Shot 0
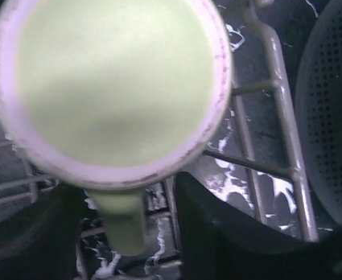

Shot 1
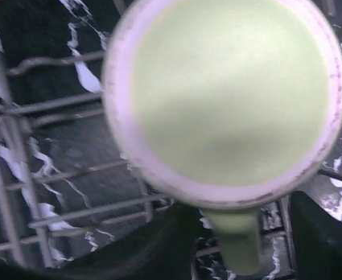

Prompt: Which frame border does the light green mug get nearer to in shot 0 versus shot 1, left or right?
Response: Left.

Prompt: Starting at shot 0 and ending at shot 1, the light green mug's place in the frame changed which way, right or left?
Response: Right.

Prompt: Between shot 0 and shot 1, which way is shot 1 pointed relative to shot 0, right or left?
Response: Left.

